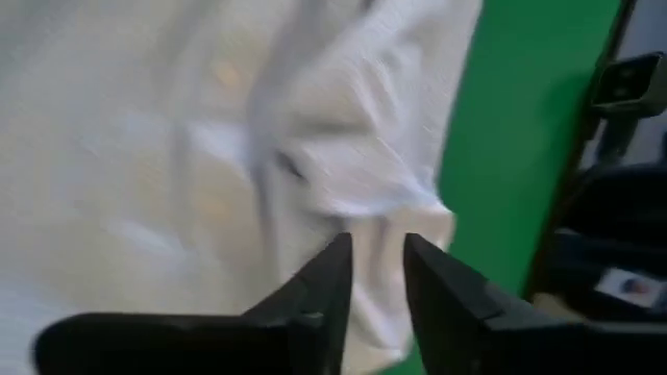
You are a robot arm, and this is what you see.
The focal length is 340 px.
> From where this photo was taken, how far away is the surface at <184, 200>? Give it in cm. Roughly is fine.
That's 22 centimeters.
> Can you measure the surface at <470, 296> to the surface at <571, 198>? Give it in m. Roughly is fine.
I get 0.31 meters.
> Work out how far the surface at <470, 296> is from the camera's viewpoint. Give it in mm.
Estimated at 65 millimeters.
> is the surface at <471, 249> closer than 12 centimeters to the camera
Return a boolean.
False
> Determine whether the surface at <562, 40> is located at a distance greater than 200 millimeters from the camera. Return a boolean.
True
